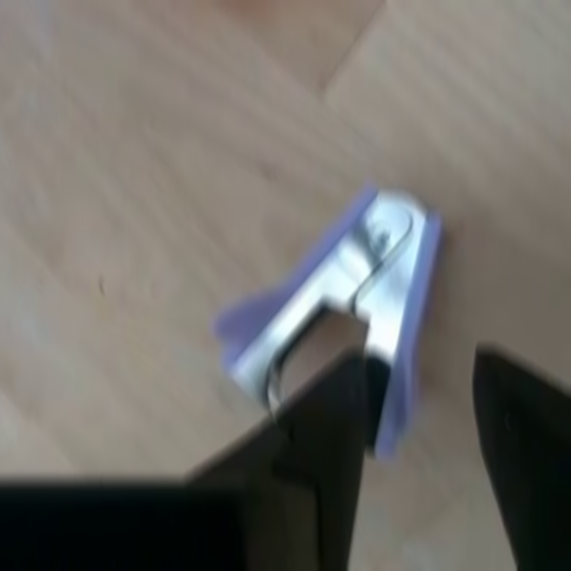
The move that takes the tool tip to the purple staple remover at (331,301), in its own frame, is 1.8 cm to the left, 1.2 cm up and 0.8 cm forward.
